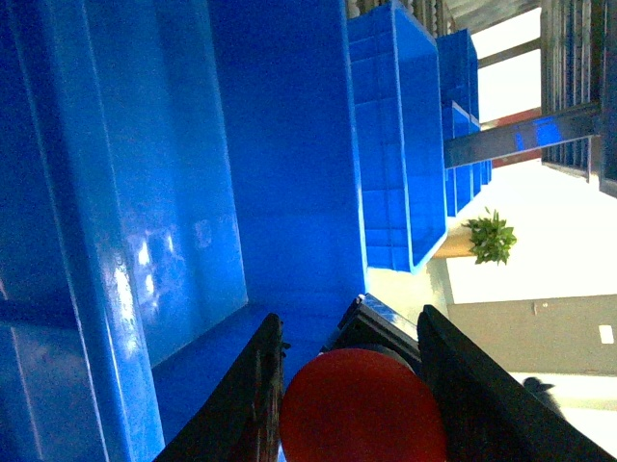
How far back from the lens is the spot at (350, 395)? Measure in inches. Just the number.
3.1
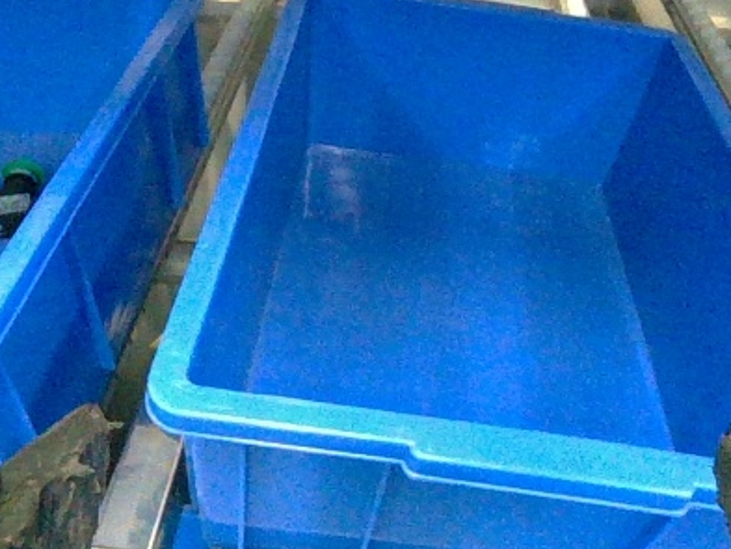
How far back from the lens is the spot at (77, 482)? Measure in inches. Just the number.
3.4
